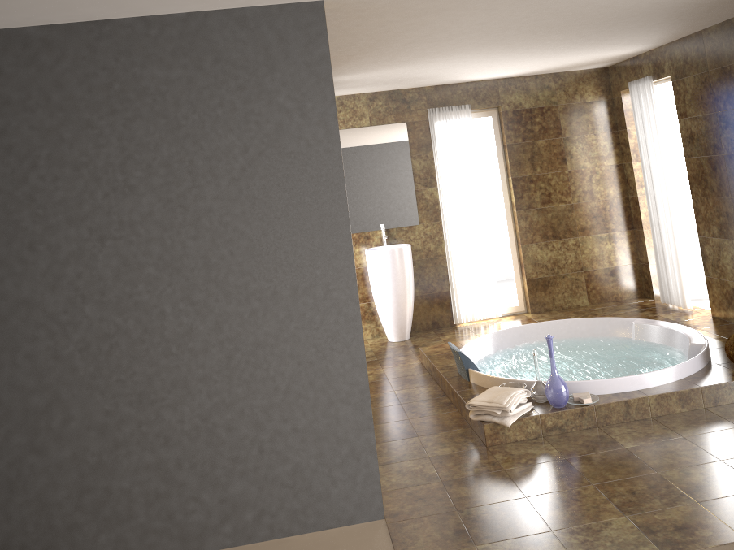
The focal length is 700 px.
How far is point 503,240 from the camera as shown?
10148 mm

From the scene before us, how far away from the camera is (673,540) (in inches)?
123

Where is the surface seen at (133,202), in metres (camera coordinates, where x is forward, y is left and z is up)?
(3.35, 1.10, 0.34)

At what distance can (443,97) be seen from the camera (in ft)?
23.8

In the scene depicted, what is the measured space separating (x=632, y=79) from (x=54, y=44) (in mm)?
5715

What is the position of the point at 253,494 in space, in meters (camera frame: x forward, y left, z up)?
(3.57, 0.52, -0.97)

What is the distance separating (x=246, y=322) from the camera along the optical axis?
3475 mm

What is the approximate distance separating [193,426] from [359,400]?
2.54 feet

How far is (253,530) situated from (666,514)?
183 cm

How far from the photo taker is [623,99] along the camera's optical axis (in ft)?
23.9

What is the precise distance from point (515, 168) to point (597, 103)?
3.87 feet

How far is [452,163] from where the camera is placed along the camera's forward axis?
7.31 metres

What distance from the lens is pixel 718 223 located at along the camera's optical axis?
240 inches

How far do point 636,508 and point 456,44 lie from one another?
3147 millimetres

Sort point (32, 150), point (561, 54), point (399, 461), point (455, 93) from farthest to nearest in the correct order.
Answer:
point (455, 93) > point (561, 54) > point (399, 461) > point (32, 150)

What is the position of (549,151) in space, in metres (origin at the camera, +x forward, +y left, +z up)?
(7.45, -1.97, 1.30)

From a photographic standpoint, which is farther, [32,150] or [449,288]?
[449,288]

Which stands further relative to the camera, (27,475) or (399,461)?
(399,461)

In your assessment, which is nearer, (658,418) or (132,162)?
(132,162)

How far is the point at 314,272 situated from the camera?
3483mm

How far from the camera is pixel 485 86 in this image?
730cm

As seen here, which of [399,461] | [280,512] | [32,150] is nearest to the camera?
[32,150]

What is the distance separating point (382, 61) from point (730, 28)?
2794mm
